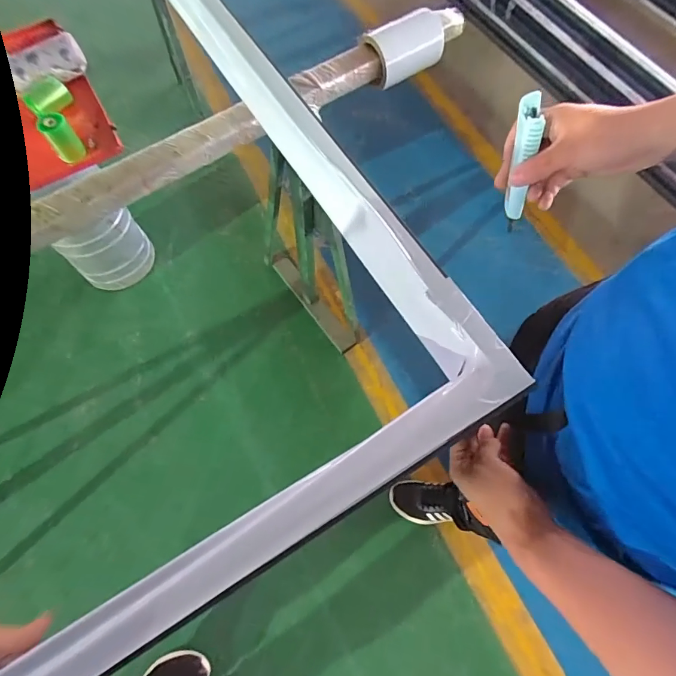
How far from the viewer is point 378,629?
119.0 centimetres

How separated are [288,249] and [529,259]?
0.980 m

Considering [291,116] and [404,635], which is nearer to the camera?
[291,116]

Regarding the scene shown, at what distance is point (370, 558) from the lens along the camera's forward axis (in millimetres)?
1261

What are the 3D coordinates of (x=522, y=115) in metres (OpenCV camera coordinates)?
(0.191, -0.231, 0.434)

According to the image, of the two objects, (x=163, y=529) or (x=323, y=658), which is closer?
(x=323, y=658)

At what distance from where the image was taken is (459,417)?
417 mm

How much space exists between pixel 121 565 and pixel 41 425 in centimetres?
51.6

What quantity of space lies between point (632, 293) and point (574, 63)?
1841 millimetres

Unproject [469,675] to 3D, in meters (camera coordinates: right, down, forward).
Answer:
(0.357, 0.916, 1.140)

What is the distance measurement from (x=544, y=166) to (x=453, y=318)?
0.183m

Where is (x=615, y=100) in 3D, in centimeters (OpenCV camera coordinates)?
(114.5, -98.0, 172.9)

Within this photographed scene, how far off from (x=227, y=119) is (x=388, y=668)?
1.394 meters

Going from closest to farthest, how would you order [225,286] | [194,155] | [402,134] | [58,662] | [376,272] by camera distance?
[58,662], [376,272], [194,155], [225,286], [402,134]

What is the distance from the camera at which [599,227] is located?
1742 millimetres

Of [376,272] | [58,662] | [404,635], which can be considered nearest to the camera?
[58,662]

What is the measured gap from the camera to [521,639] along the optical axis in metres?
1.173

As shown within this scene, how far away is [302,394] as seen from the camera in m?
1.482

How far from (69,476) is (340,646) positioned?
0.980 metres

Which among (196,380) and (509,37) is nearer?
(196,380)

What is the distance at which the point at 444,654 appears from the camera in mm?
1158

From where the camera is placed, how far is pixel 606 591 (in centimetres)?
35.2

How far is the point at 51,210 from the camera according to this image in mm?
636
